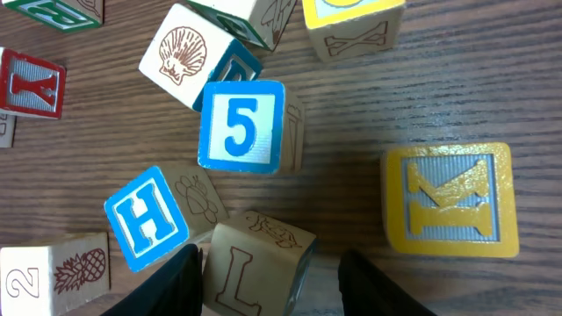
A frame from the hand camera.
The end effector points straight at the yellow cube at (448, 181) after shifting 5 cm to the right and 3 cm up.
The end effector points straight at the blue-edged cube at (252, 114) after shifting 1 cm to the left and 5 cm up.
The distance from the camera to the yellow cube at (448, 181) comes out to 8 cm.
For the fingertips to be even with the blue-edged cube at (252, 114), the arm must advance 2 cm.
